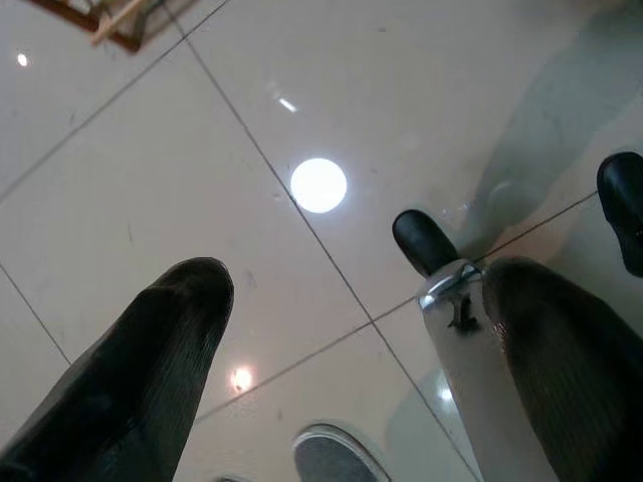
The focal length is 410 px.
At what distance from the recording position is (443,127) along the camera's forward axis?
626 mm

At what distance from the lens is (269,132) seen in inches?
26.65

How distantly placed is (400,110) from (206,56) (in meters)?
0.332

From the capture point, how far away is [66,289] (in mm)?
842

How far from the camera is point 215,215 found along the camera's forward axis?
721 millimetres

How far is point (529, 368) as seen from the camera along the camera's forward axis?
0.265ft

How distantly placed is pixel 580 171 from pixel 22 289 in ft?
3.534

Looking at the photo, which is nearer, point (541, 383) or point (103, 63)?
point (541, 383)

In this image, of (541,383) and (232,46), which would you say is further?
(232,46)

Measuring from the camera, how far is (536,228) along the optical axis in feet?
2.070

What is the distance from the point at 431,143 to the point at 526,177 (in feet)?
0.497

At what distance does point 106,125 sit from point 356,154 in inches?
17.99

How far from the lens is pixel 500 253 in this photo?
647mm

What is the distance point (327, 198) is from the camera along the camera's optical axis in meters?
0.678

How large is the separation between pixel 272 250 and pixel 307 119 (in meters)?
0.228

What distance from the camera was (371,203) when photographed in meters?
0.668

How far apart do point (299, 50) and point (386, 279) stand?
394 millimetres

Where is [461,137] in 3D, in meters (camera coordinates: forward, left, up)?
(0.624, -0.210, 0.161)

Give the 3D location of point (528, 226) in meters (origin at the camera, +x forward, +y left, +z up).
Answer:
(0.625, -0.314, 0.023)

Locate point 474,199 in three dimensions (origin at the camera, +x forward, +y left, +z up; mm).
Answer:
(634, -233, 66)
